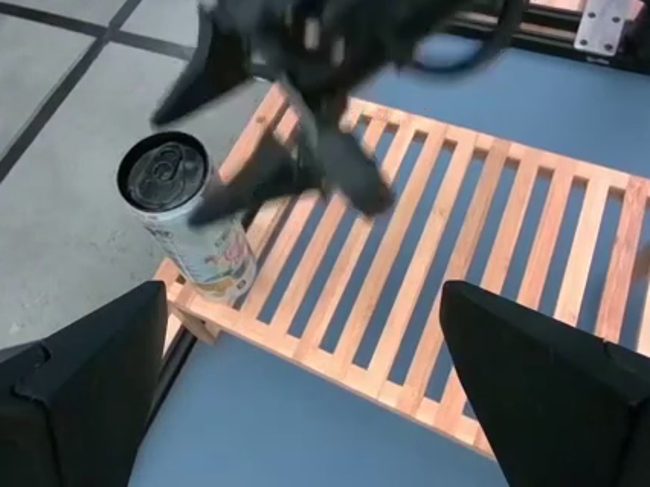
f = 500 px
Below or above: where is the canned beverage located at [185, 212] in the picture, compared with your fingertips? In the picture, the canned beverage located at [185, 212] is above the fingertips.
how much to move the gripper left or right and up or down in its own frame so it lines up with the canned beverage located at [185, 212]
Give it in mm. Move the gripper 54mm left and 43mm down.
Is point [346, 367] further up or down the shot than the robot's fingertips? Point [346, 367] is further down in the shot.
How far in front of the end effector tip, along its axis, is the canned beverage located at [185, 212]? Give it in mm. 182mm ahead.
